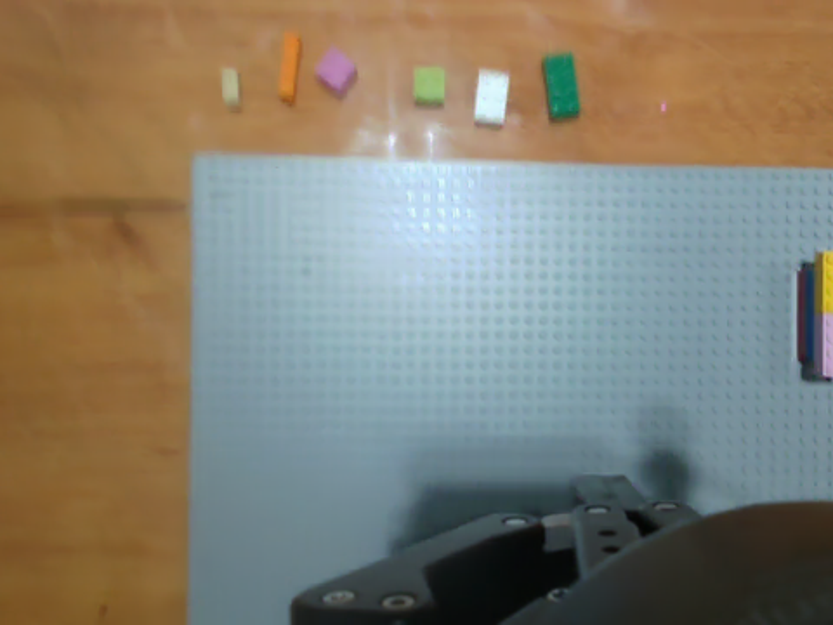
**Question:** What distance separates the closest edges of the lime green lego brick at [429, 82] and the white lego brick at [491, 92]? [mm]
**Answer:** 17

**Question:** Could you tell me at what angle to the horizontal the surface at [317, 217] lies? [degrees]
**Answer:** 0

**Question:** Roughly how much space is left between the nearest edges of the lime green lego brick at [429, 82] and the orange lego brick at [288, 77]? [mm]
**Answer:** 60

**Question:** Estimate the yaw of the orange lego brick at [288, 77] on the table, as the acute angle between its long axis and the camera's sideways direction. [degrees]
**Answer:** 82

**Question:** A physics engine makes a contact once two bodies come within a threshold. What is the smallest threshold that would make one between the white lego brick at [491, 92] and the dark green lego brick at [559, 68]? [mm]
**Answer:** 19

